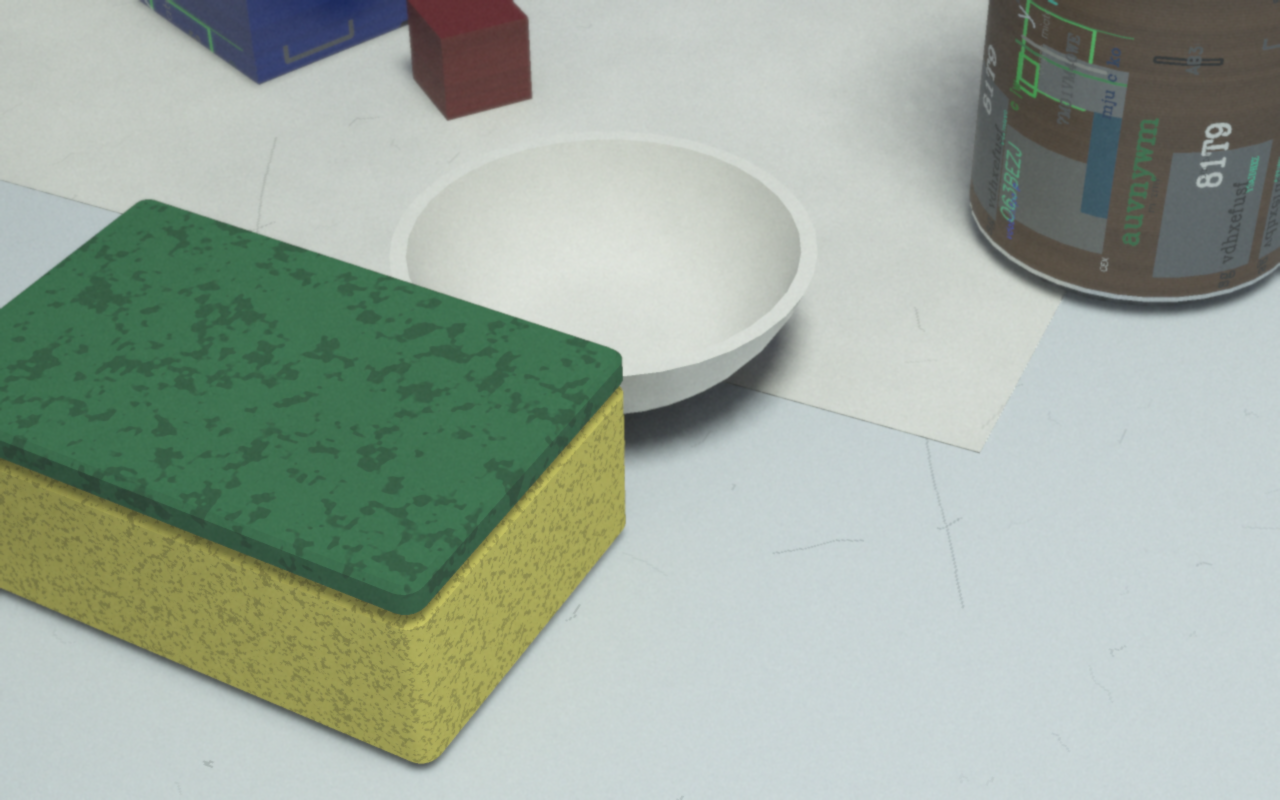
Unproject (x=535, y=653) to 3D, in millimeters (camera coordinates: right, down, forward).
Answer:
(-17, 41, 352)

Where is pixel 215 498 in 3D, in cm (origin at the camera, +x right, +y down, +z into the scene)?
(-6.3, 1.5, 32.4)

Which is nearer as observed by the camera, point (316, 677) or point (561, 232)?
point (316, 677)

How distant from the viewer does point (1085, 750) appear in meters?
0.335

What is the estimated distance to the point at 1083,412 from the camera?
1.308ft

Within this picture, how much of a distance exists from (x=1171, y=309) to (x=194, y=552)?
199mm

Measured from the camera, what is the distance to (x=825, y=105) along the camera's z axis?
483mm

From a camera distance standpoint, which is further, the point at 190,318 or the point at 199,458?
the point at 190,318

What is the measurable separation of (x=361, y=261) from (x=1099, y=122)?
148 millimetres

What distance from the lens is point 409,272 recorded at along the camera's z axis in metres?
0.394

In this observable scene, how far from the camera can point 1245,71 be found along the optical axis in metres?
0.387

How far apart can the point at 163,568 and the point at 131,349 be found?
0.040 metres

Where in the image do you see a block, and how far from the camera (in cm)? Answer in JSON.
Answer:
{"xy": [470, 54], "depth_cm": 47.2}

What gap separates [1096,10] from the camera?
38.5 cm

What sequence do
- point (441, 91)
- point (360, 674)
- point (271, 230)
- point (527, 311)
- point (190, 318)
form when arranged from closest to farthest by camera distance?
point (360, 674) < point (190, 318) < point (527, 311) < point (271, 230) < point (441, 91)

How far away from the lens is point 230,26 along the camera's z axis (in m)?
0.489

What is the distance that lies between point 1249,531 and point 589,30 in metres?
0.210

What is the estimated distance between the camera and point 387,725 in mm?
329
